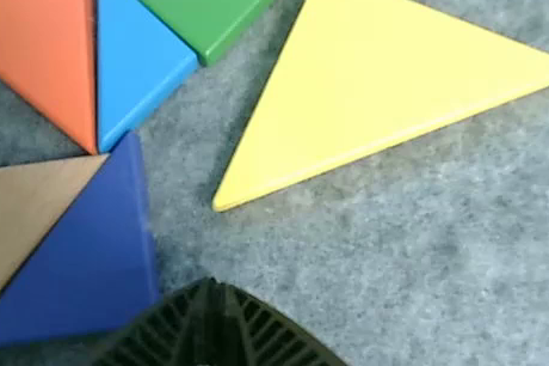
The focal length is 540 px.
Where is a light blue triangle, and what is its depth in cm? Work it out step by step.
Location: (146, 61)
Edge pixels: (98, 61), (196, 61)
Apparent size = 196 − 98 = 98 px
Real size ≈ 2.4 cm
Depth = focal length × real size ÷ apparent size = 540 × 2.4 ÷ 98 = 13.2 cm
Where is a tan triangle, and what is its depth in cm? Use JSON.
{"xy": [23, 199], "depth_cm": 13.1}
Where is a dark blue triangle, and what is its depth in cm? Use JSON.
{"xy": [87, 280], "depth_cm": 12.5}
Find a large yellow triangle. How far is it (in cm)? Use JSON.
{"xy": [376, 68], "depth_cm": 13.4}
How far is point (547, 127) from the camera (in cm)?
13.8
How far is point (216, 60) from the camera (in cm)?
14.4
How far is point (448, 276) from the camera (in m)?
0.133
